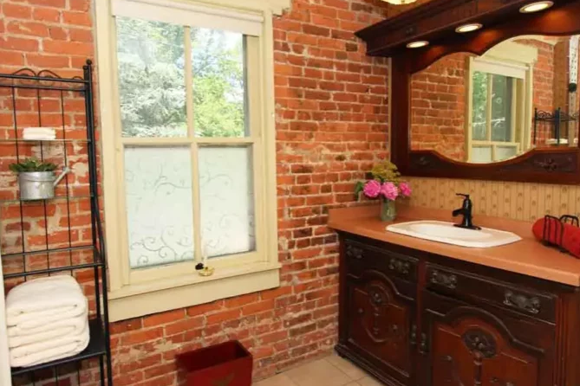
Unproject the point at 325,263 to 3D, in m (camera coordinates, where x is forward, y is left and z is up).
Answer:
(2.87, -0.26, -0.51)

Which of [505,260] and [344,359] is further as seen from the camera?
[344,359]

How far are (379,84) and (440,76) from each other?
0.46m

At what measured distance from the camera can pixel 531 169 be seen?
2.25 metres

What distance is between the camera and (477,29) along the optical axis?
2386 millimetres

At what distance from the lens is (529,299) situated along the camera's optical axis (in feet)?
5.64

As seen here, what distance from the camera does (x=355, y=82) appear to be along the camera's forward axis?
9.46 ft

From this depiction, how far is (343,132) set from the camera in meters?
2.86

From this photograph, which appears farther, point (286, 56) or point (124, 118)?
point (286, 56)

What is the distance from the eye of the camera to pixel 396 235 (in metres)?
2.33

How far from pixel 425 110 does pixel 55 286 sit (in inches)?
99.3

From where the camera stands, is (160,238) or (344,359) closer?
(160,238)

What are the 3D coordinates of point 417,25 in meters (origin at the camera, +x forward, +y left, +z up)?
(2.48, -0.80, 1.05)

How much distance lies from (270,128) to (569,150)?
1644 mm

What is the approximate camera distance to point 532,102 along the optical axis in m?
2.24

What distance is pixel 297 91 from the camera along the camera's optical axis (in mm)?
2632

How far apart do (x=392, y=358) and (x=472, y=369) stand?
0.59 meters

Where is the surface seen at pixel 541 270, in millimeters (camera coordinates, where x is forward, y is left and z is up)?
(1632, -1016, -313)

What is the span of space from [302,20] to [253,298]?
73.5 inches

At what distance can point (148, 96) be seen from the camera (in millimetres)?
2207

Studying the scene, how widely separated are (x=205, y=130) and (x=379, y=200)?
1.47 meters

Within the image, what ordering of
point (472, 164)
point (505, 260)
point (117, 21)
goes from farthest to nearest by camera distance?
1. point (472, 164)
2. point (117, 21)
3. point (505, 260)

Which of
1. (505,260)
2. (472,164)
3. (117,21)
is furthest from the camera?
(472,164)
